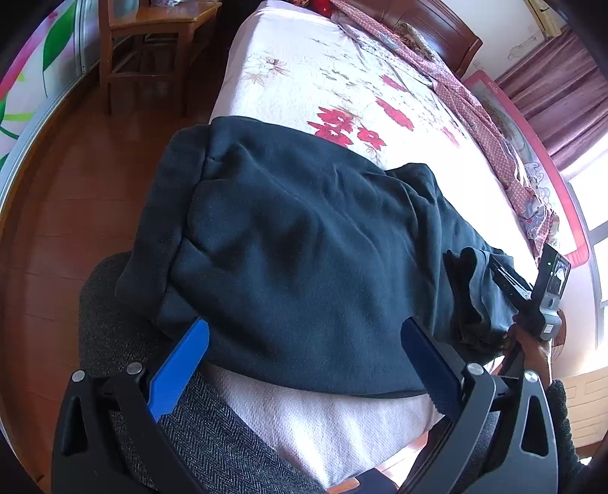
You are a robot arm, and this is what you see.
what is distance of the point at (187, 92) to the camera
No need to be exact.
Approx. 647mm
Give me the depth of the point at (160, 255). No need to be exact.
Approx. 115mm
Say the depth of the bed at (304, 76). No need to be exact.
Approx. 300mm
